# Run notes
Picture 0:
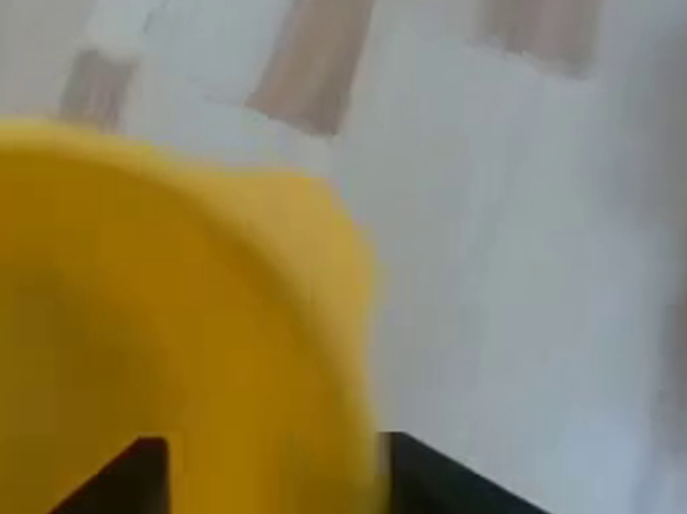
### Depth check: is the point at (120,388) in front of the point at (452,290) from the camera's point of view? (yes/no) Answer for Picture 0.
Yes

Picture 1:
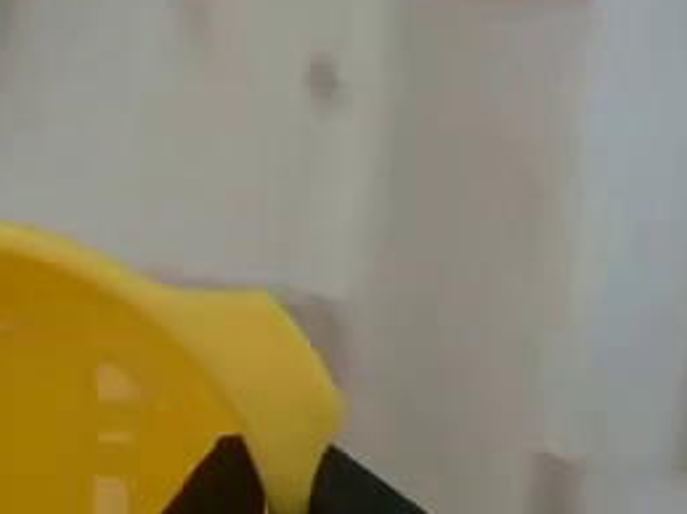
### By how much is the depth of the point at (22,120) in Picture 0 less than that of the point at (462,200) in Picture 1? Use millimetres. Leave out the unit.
72

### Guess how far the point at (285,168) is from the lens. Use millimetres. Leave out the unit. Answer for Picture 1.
188

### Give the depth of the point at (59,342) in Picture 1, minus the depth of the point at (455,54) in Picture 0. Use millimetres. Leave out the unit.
-29

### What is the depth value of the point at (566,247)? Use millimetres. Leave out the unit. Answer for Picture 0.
162

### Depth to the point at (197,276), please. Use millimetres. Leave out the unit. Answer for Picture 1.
182

